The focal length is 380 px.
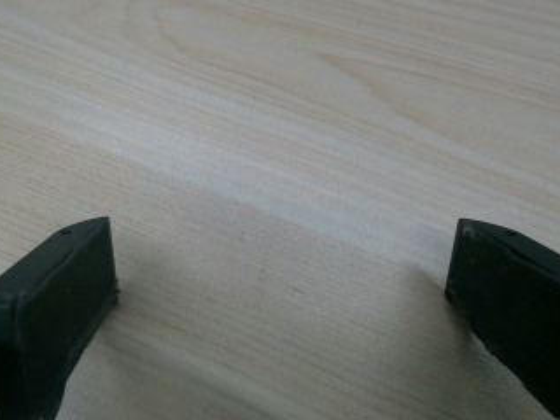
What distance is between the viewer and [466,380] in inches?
3.71

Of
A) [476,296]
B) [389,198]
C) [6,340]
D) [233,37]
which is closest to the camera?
[6,340]

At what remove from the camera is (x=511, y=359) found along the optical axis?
0.075m

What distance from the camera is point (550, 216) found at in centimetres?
11.8

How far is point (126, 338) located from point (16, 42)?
12.4cm

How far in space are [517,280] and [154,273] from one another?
81mm

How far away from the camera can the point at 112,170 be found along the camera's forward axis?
113 millimetres

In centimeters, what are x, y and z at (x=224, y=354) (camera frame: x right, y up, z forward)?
(-1.4, -3.5, 9.2)

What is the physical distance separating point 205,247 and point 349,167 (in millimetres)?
51

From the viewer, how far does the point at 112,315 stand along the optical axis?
0.093m

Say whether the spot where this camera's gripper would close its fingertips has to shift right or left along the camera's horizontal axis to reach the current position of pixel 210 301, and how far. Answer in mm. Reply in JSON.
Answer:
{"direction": "left", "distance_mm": 17}

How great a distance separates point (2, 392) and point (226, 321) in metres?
0.051

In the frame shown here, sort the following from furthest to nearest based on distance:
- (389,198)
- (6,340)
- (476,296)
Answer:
(389,198)
(476,296)
(6,340)

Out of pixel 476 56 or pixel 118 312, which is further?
pixel 476 56

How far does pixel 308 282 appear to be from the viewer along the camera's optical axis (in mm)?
102

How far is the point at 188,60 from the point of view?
13.8 cm

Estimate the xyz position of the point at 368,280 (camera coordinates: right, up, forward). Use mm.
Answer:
(23, -19, 104)

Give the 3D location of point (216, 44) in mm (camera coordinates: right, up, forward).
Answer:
(-25, 63, 143)

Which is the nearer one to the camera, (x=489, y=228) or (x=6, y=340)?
(x=6, y=340)

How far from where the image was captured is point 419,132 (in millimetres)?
130

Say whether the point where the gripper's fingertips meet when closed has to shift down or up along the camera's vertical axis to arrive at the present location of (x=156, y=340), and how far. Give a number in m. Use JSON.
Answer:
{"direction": "down", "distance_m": 0.024}

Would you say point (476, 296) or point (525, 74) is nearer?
point (476, 296)

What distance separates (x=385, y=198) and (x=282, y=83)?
0.055 metres

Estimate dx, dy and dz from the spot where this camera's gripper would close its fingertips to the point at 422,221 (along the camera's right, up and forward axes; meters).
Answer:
(0.042, 0.005, 0.001)

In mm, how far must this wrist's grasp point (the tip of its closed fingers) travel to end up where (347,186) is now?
27

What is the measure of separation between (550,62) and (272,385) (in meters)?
0.154

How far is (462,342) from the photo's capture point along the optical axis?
0.099 metres
